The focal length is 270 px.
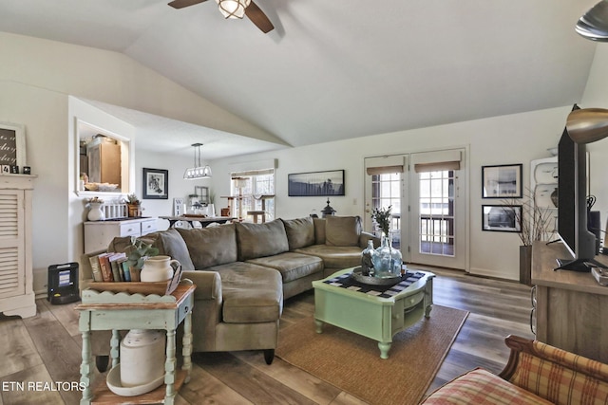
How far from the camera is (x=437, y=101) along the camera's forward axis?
12.2ft

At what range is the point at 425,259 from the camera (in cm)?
452

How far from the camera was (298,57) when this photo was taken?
3.38 m

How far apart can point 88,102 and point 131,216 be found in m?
1.76

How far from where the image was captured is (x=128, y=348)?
1465mm

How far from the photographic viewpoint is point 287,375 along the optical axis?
177cm

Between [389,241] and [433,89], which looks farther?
[433,89]

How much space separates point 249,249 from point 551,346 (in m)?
2.58

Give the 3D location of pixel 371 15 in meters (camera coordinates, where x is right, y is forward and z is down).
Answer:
(0.66, 2.63, -1.80)

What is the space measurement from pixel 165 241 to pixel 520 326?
10.1 ft

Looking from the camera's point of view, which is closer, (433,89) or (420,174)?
(433,89)

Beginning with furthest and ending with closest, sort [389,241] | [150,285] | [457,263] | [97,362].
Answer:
[457,263]
[389,241]
[97,362]
[150,285]

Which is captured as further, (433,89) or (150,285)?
(433,89)

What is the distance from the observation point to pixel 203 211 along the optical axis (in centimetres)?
538

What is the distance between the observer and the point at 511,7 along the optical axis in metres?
2.33

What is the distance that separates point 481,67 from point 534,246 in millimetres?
2023

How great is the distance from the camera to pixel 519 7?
232 centimetres

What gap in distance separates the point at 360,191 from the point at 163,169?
5.02m

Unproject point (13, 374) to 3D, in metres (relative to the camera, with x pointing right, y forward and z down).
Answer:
(-1.87, 1.76, 1.11)

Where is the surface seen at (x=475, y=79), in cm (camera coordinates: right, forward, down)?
(200, 319, -144)

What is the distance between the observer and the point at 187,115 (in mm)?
4430

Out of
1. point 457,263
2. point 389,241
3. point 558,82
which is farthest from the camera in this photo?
point 457,263

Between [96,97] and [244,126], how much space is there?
7.59 feet
